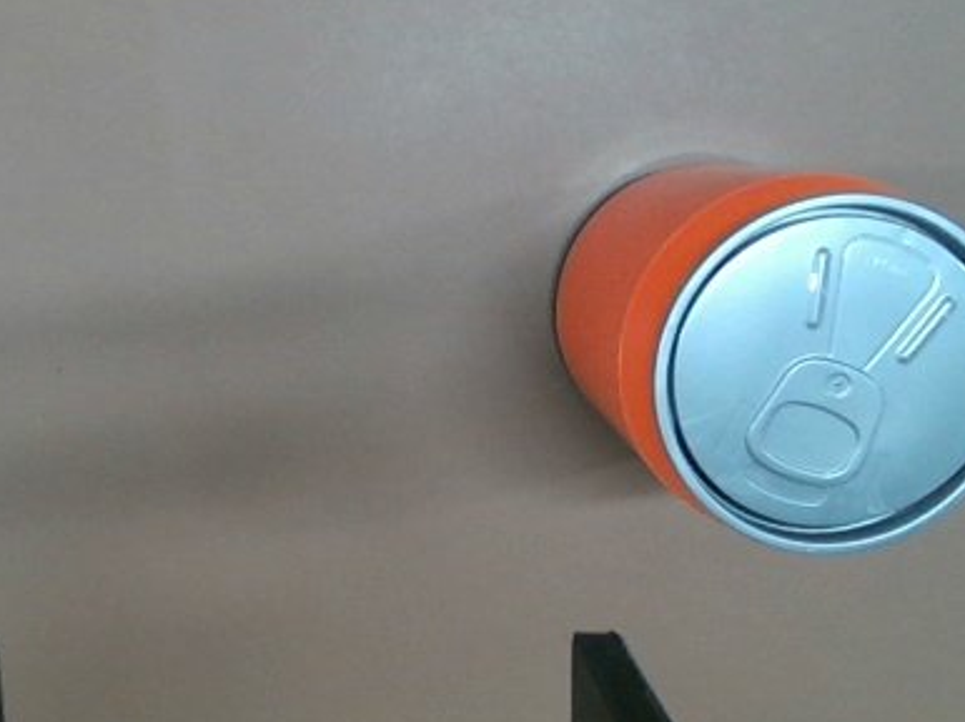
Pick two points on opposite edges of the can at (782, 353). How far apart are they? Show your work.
Real size ≈ 16.5 cm
Edges: (697, 507), (878, 183)
Size in the image = √((878 - 697)² + (507 - 183)²) = 371 px
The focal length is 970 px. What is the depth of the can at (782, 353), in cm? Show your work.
Depth = focal length × real size / size in the image = 970 × 16.5 / 371 = 43.1 cm
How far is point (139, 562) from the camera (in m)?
0.67
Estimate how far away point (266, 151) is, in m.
0.62
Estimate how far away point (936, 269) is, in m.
0.43
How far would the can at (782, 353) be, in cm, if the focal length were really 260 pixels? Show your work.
Depth = focal length × real size / size in the image = 260 × 16.5 / 371 = 11.6 cm
